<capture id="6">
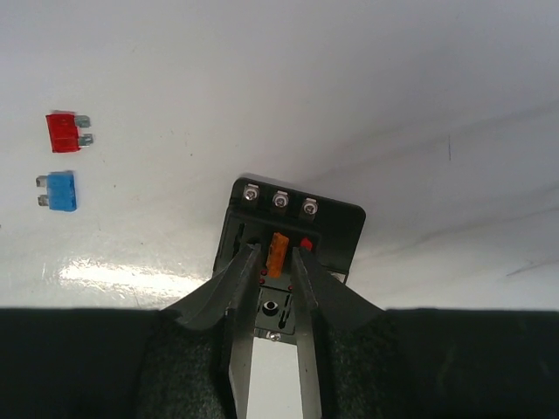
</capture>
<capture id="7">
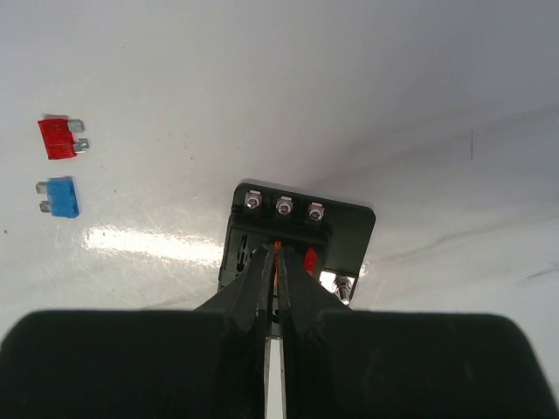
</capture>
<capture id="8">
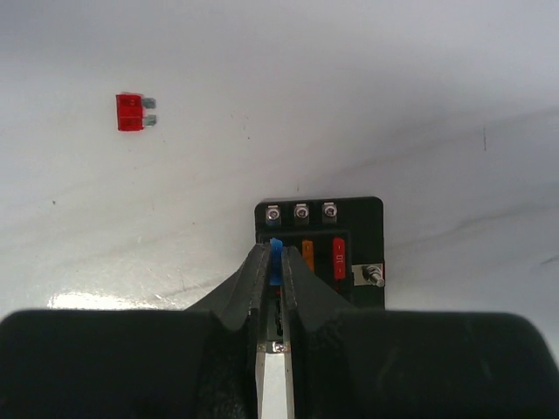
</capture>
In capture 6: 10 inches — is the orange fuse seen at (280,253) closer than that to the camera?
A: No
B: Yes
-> B
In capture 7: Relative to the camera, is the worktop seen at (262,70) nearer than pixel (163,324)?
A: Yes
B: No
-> B
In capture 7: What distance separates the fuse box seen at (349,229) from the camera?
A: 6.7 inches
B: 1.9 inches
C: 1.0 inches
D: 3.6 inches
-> A
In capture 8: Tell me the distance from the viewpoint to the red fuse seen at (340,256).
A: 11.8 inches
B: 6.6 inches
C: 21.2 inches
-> B
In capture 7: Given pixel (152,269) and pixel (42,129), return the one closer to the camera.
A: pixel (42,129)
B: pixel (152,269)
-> A
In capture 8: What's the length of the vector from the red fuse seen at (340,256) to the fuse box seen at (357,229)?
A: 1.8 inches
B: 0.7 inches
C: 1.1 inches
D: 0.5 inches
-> C
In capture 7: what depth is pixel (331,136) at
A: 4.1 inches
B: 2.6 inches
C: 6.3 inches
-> C
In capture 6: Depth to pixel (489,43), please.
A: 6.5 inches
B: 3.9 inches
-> A
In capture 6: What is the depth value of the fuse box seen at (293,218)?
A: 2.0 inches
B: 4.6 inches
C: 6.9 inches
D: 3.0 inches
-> C
